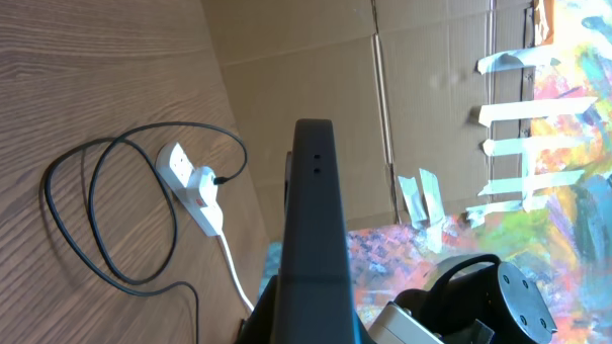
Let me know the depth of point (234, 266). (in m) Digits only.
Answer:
0.747
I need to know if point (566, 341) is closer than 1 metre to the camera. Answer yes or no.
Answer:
no
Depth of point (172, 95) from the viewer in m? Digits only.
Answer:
0.604
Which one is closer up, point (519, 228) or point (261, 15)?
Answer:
point (261, 15)
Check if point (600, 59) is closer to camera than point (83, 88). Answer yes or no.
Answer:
no
